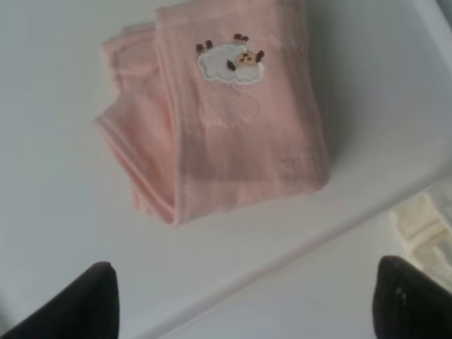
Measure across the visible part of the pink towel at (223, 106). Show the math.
Real size ~ 12.7 cm
Opposite edges: (99, 126), (312, 92)
Apparent size = sqrt((312 - 99)**2 + (126 - 92)**2) = 216 px
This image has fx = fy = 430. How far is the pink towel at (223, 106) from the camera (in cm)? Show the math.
Distance = focal length * real size / apparent size = 430 * 12.7 / 216 = 25.3 cm
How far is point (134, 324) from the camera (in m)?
0.293
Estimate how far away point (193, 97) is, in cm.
24.8
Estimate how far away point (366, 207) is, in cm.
30.4
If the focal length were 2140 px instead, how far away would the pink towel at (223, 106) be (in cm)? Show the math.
Distance = focal length * real size / apparent size = 2140 * 12.7 / 216 = 125.8 cm
